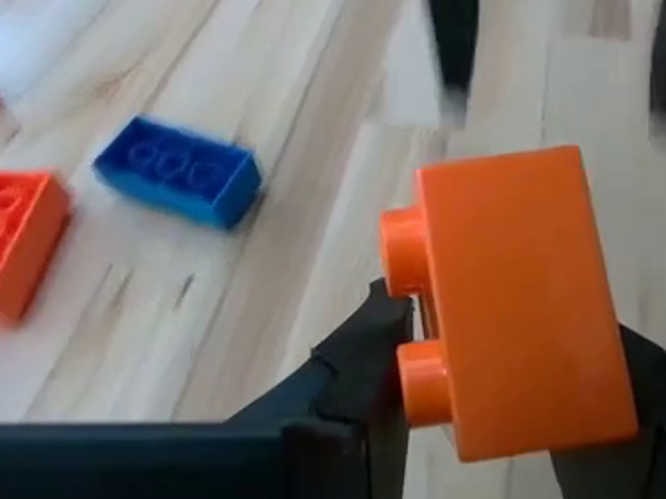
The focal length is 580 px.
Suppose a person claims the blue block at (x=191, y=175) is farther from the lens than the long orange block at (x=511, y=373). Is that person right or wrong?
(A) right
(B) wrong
(A) right
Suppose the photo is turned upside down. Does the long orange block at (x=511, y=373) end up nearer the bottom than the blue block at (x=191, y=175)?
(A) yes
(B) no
(B) no
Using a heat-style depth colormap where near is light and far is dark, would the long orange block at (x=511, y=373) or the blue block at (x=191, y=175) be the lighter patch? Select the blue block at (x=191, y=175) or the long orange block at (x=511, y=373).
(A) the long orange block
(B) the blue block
(A) the long orange block
